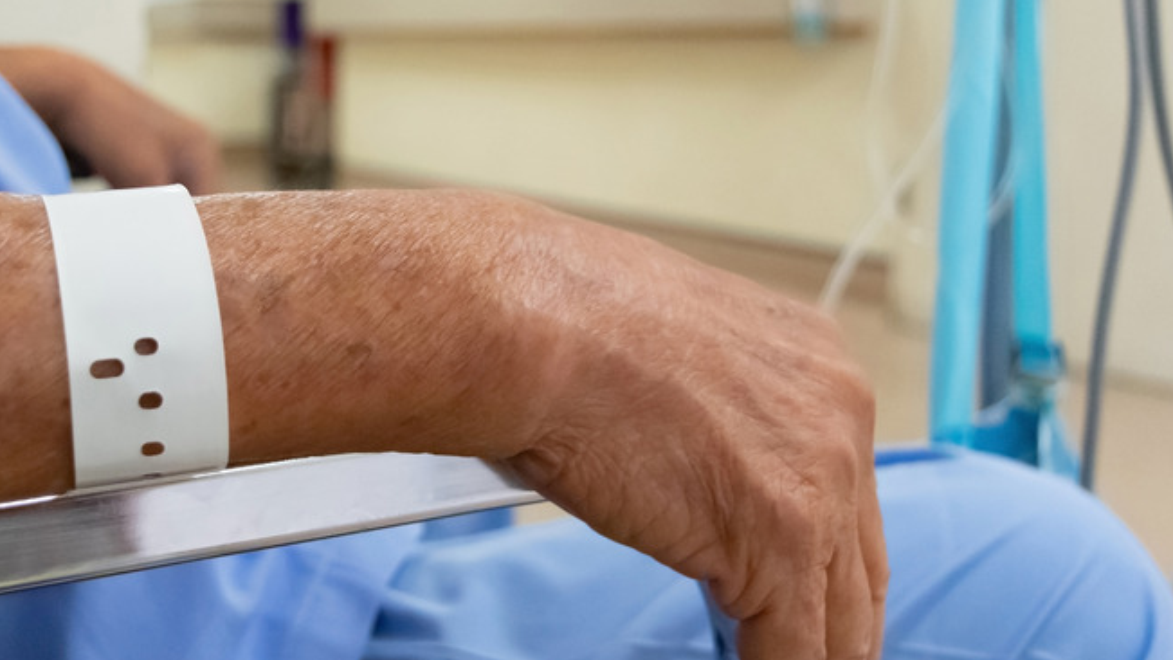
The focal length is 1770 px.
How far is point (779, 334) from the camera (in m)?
0.455
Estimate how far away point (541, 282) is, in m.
0.418
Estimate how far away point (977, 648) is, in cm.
52.9
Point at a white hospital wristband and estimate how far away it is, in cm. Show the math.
Pixel: (139, 334)
Edge pixels: (121, 193), (157, 475)
Apparent size = √((157 - 121)² + (475 - 193)²) = 284 px
True size ≈ 6.0 cm
Distance from the camera = focal length · true size / apparent size = 1770 · 6.0 / 284 = 37.4 cm
